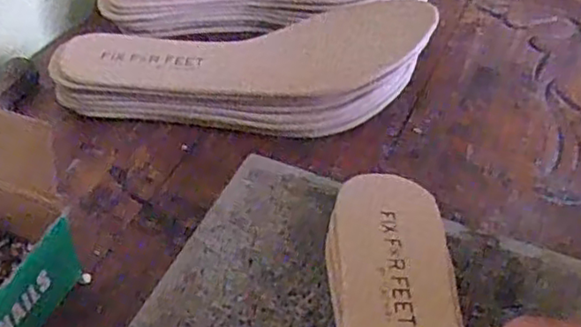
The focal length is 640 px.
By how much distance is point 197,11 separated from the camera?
1.569 feet

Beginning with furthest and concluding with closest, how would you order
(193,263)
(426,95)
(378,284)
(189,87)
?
(426,95)
(189,87)
(193,263)
(378,284)

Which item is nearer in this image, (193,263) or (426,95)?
(193,263)

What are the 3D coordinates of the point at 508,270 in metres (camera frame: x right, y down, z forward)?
(0.109, 0.054, 0.324)

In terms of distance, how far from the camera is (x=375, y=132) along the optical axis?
0.419 metres

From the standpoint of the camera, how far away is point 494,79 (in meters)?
0.469

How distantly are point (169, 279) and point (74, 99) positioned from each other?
0.160 m

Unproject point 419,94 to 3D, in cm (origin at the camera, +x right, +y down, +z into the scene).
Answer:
(9.0, -4.8, 44.7)

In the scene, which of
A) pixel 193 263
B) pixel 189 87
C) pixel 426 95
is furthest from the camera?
pixel 426 95

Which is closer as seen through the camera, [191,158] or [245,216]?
[245,216]

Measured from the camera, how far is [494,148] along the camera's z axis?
413 millimetres

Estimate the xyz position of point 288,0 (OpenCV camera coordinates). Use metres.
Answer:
(-0.002, -0.120, 0.470)

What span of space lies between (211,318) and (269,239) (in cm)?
5.5

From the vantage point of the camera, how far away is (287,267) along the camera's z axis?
0.323 meters

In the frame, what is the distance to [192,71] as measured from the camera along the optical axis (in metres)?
0.405

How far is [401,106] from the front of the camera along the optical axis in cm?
43.7

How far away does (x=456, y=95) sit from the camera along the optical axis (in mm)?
451

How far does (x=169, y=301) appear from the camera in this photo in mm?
306

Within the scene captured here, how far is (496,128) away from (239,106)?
0.172 metres

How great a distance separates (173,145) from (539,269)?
227 millimetres

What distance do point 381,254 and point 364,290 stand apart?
24 mm

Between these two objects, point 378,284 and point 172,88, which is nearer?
point 378,284

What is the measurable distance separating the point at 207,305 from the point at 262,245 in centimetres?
4.5
